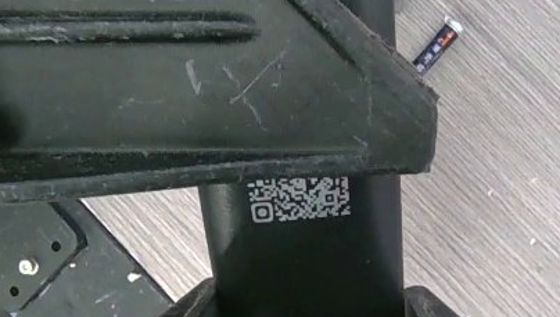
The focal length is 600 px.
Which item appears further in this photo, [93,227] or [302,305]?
[93,227]

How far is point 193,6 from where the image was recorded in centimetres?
9.5

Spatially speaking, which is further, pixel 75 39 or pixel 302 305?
pixel 302 305

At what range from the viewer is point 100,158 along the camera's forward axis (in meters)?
0.099

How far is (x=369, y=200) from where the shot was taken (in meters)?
0.112

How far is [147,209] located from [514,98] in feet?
0.701

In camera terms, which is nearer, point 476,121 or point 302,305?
point 302,305

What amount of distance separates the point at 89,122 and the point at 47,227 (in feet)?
0.936

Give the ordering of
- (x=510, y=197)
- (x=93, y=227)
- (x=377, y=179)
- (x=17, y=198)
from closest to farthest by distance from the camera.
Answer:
(x=17, y=198), (x=377, y=179), (x=510, y=197), (x=93, y=227)

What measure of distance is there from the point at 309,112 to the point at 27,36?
0.044 meters

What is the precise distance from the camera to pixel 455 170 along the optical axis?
1.037 feet

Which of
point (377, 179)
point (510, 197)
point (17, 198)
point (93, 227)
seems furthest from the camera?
point (93, 227)

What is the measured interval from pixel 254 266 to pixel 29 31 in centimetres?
5.5

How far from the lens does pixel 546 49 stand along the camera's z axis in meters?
0.307

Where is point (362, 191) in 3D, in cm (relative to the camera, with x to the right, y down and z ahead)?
(1.6, 0.6, 11.2)

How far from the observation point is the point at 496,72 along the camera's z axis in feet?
1.024

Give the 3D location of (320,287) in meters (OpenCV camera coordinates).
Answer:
(0.008, 0.025, 0.116)

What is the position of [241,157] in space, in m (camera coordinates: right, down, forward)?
(-0.006, 0.000, 0.100)

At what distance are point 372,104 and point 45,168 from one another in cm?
5.2

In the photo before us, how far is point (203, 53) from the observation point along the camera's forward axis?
0.097m

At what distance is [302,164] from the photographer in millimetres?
99

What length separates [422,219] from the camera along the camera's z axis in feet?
1.049
